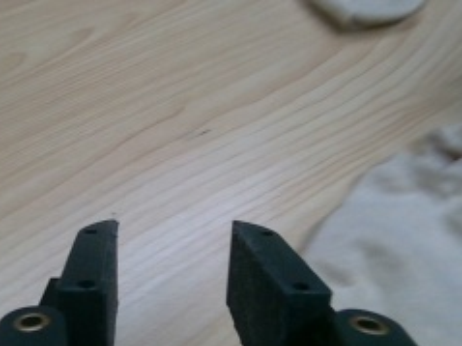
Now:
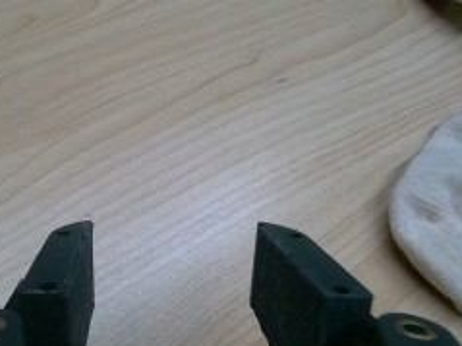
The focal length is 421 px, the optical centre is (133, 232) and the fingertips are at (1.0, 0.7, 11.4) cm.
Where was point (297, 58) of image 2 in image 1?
[222, 106]
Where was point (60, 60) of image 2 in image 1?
out of view
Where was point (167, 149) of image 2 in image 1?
[76, 219]
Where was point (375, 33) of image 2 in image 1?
[306, 74]
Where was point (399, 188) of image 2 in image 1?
[309, 253]
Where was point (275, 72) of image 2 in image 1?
[198, 124]
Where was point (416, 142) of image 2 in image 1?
[338, 194]
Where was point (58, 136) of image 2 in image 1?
out of view
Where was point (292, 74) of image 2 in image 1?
[216, 125]
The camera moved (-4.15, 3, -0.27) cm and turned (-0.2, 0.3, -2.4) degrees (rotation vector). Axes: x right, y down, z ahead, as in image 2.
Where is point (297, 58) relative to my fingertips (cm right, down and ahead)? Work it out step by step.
In image 1: (222, 106)
Lens distortion: small
Corrected for the turn = (222, 106) rotated by (0.2, -0.3, 2.4) degrees = (225, 108)
Parallax in x = 225 - 297 = -72 px
Pixels from centre = 225 - 133 = 92 px
Depth = (focal length · move right - pixels from centre · move ahead) / parallax = (421 · (-4.15) - 92 · (-0.27)) / (-72) = (-1747.15 - (-24.84)) / (-72) = -1722.31 / (-72) = 23.9 cm
Right of the camera = (x - centre x) · depth / focal length = (297 - 133) · 23.9 / 421 = 9.3 cm
Down from the camera = (y - centre y) · depth / focal length = (58 - 232) · 23.9 / 421 = -9.9 cm
From the fingertips = (right, down, depth) - fingertips = (9.3, -9.9, 23.9) - (1.0, 0.7, 11.4) = (8.3, -10.6, 12.5) cm
Between the fingers? no
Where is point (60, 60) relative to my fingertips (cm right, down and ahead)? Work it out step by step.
In image 1: out of view, so can't triangulate
Estimated depth ≈ 22.2 cm
Right of the camera = (x - centre x) · depth / focal length = (60 - 133) · 22.2 / 421 = -3.8 cm
Down from the camera = (y - centre y) · depth / focal length = (60 - 232) · 22.2 / 421 = -9.1 cm
From the fingertips = (right, down, depth) - fingertips = (-3.8, -9.1, 22.2) - (1.0, 0.7, 11.4) = (-4.8, -9.8, 10.8) cm
Between the fingers? no
